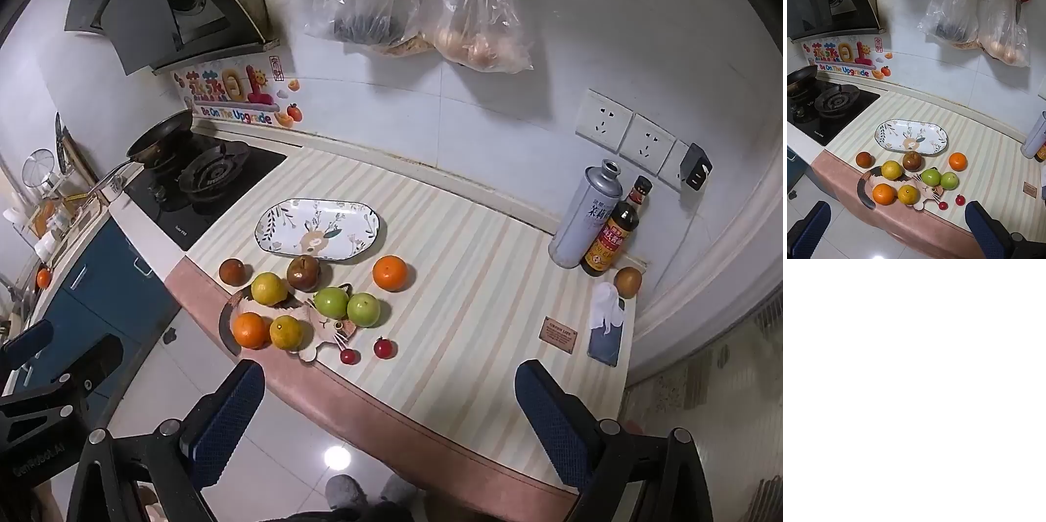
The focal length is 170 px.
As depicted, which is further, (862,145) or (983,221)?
(862,145)

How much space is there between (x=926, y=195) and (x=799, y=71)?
3.811 ft

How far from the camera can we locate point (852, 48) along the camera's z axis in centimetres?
80.2

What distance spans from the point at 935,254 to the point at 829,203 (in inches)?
43.22

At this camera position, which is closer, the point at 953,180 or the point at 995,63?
the point at 953,180

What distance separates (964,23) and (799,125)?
851 millimetres

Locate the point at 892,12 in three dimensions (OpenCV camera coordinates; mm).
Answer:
(-85, -511, 574)

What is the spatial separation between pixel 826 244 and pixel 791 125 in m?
0.940

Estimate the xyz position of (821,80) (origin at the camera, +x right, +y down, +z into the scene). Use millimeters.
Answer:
(-681, -389, 1027)

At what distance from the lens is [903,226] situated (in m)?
0.415

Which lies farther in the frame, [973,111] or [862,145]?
[973,111]

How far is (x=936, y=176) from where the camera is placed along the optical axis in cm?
49.2

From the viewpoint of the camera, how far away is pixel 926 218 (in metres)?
0.434

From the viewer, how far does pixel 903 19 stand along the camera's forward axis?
583mm

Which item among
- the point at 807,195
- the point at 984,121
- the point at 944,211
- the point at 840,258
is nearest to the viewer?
the point at 944,211

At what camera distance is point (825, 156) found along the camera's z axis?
0.570 m

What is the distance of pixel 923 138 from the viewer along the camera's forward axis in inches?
25.35

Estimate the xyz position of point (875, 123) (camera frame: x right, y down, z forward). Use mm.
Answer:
(-179, -31, 708)

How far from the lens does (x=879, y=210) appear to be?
1.448 feet

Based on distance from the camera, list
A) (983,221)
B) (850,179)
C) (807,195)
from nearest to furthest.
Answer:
(983,221) → (850,179) → (807,195)

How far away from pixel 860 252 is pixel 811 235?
1.217 meters

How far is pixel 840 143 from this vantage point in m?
0.619

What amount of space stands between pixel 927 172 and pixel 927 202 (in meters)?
0.093
